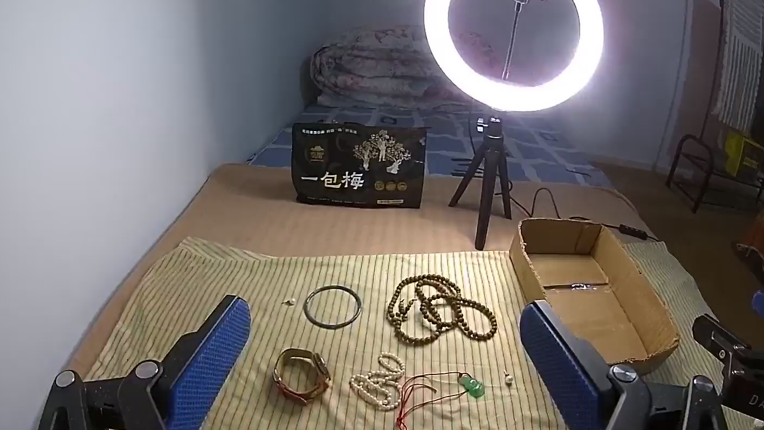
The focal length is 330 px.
A string stretched from the black snack bag at pixel x=340, y=164 to the tripod at pixel x=489, y=154 would measure 253 millimetres.
The longest measurement of the black snack bag at pixel x=340, y=164 is around 233 millimetres.
Measured across, the black snack bag at pixel x=340, y=164 comes to 145 millimetres.
Of the black snack bag at pixel x=340, y=164 and the tripod at pixel x=489, y=154, nearest the camera position is the tripod.
The watch at pixel x=304, y=354 appears at a camera distance of 320 millimetres.
